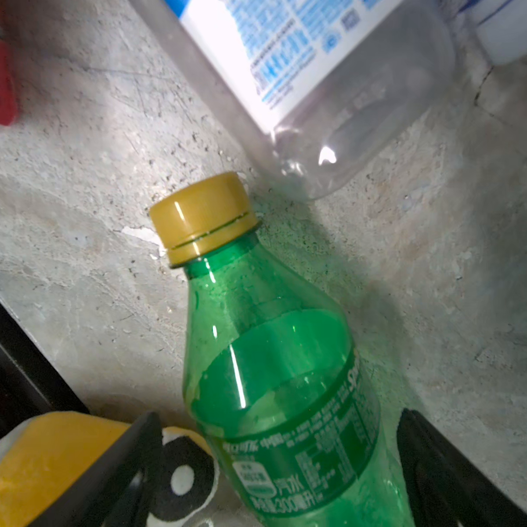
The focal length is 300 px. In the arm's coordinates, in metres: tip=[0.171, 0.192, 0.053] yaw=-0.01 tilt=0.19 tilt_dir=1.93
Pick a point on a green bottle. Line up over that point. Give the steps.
Green bottle: at (268, 356)
Going straight down, the gripper lands at: (274, 428)
Offset right in the picture ≈ -0.001 m
Offset up in the picture ≈ 0.027 m
Picture right, in the arm's axes = (cos(yaw), sin(yaw)) = (cos(-0.01), sin(-0.01)) = (1.000, -0.010)
Picture up, in the arm's axes = (-sin(yaw), cos(yaw)) = (0.010, 1.000)
Move = offset right × picture right + offset up × picture up = -0.001 × (1.000, -0.010) + 0.027 × (0.010, 1.000) = (-0.001, 0.027) m
Goal = tip + move = (0.171, 0.192) + (-0.001, 0.027) = (0.170, 0.219) m
Length of the move = √((-0.001)² + 0.027²) = 0.027 m
Lined up already (within 0.02 m)? 0.027 ≥ 0.02, so no
